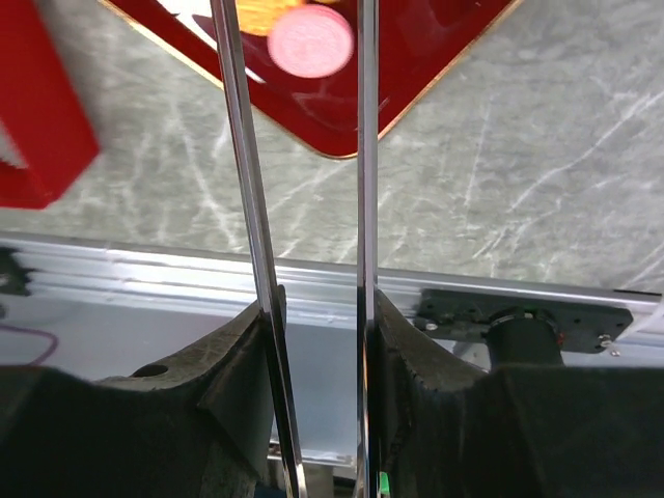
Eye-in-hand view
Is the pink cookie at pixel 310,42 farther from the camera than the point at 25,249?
Nope.

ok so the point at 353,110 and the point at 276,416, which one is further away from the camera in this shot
The point at 353,110.

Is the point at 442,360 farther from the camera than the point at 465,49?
Nope.

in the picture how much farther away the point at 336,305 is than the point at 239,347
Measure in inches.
12.8 inches.

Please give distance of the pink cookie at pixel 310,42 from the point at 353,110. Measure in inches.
2.2 inches.

